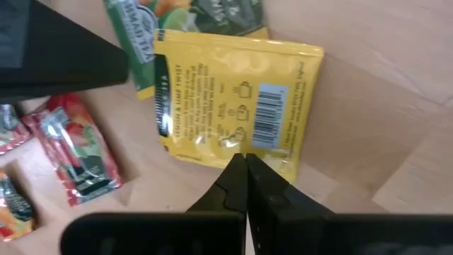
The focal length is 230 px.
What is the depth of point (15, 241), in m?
0.234
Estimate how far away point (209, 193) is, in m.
0.068
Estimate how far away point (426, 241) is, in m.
0.037
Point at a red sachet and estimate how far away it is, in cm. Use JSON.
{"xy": [60, 123], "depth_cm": 15.5}
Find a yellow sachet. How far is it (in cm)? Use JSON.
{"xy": [235, 81], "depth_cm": 10.1}
